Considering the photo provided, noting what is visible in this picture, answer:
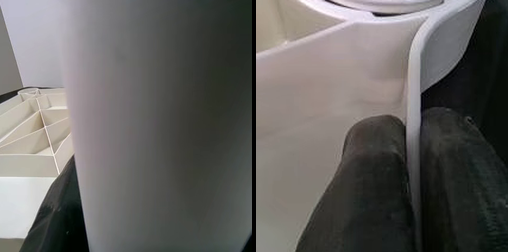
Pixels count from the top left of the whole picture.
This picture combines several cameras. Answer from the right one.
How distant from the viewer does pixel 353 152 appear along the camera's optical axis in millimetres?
76

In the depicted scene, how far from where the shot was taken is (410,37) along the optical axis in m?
0.113

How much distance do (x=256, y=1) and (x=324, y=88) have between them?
0.109ft

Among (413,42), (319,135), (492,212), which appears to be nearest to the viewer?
(492,212)

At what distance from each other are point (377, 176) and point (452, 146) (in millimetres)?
14

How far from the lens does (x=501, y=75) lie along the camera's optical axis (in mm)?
145

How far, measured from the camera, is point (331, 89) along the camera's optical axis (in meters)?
0.129

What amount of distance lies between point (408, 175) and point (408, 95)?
2.2 cm

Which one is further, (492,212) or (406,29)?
(406,29)

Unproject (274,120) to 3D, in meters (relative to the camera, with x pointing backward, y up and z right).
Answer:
(-0.136, 0.002, -0.030)

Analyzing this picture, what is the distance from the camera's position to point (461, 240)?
62mm

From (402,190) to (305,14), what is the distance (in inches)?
2.51

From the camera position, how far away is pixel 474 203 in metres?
0.064

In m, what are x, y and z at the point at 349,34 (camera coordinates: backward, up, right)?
(-0.111, 0.021, -0.007)

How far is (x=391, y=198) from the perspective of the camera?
0.066 meters

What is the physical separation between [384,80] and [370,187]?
2.48 inches

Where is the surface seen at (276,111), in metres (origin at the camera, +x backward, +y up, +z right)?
(-0.132, 0.004, -0.029)

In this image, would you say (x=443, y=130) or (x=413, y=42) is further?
(x=413, y=42)

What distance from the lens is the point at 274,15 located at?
14.0cm

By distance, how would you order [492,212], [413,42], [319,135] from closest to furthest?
[492,212], [413,42], [319,135]

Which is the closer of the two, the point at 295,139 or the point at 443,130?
the point at 443,130

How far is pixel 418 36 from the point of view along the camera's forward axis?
107 mm
